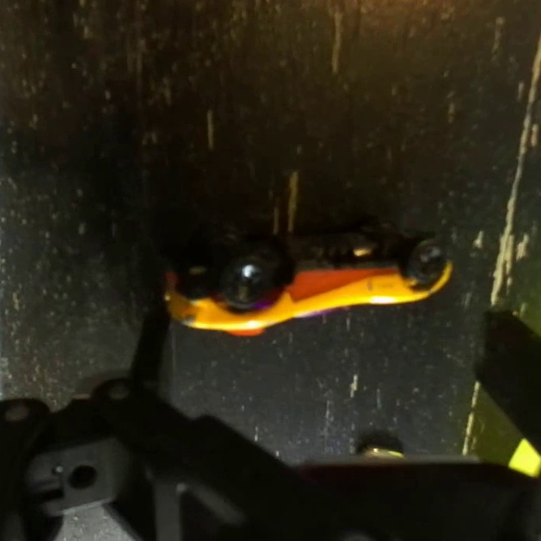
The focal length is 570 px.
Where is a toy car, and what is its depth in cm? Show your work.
Position in the image: (260, 282)
Opposite edges: (166, 302), (443, 252)
Apparent size = √((443 − 166)² + (302 − 252)²) = 281 px
Physical size ≈ 6.9 cm
Distance from the camera = focal length × physical size ÷ apparent size = 570 × 6.9 ÷ 281 = 14.0 cm
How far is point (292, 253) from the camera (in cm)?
13.6
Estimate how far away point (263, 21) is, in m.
0.138
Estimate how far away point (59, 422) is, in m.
0.114
